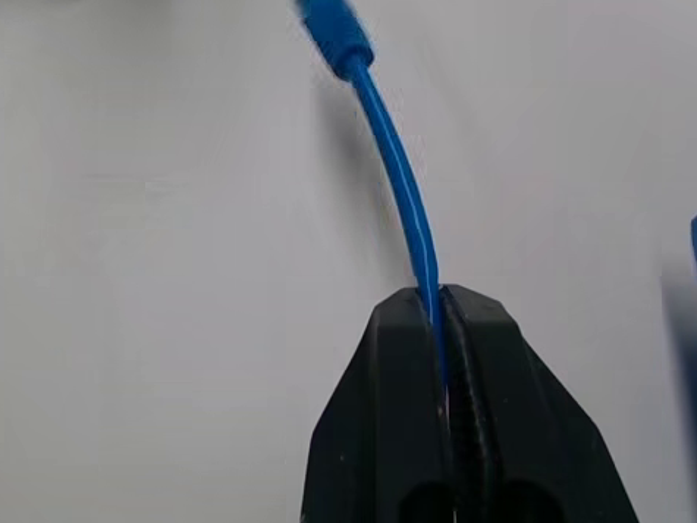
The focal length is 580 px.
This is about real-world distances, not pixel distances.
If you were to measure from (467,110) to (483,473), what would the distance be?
5.28 inches

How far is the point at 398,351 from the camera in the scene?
73 millimetres

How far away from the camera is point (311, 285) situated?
14.6cm

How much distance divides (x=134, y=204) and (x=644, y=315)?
13.8cm

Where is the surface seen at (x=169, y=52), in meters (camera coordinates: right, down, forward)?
(-0.056, -0.065, 0.182)

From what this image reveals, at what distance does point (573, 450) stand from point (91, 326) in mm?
114

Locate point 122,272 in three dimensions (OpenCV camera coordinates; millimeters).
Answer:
(-56, 3, 146)

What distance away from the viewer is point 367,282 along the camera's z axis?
14.8cm

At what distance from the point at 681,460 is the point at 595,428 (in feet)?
0.285

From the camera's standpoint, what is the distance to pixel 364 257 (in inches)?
5.95

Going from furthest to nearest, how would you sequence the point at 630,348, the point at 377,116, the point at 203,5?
the point at 203,5 > the point at 630,348 > the point at 377,116

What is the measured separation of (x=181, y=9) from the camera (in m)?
0.191

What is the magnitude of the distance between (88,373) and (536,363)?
0.104m

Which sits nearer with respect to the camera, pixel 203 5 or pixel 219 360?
pixel 219 360

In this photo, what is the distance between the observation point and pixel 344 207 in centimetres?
15.8

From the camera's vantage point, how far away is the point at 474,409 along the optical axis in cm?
6.9

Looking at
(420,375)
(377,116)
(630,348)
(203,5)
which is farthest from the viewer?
(203,5)

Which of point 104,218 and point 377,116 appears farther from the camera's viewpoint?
point 104,218

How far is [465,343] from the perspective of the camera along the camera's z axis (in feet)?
0.250

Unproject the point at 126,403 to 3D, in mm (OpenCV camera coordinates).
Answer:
(-49, 31, 131)

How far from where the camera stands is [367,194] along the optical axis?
160 mm

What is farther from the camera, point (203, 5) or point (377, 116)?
point (203, 5)

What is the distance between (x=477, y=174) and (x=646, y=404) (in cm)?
7.5
